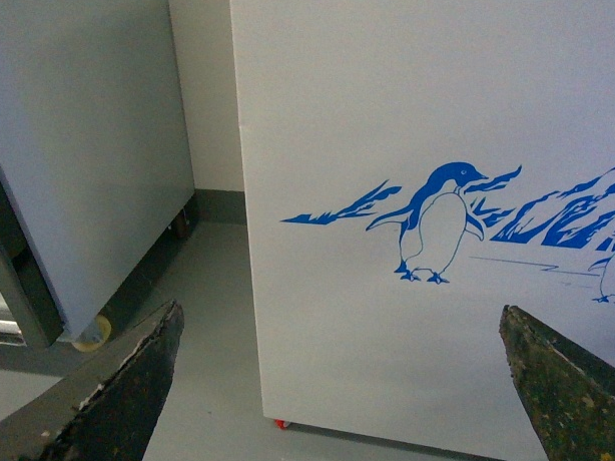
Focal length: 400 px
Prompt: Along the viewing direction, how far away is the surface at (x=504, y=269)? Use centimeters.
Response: 38.3 cm.

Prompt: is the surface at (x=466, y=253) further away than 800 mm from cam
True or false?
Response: False.

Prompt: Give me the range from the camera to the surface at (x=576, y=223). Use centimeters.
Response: 34.0 cm.

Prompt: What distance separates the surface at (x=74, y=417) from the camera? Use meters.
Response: 0.061 m.

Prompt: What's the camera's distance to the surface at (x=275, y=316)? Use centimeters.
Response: 47.2 cm.

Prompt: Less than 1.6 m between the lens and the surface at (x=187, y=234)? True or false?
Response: True.

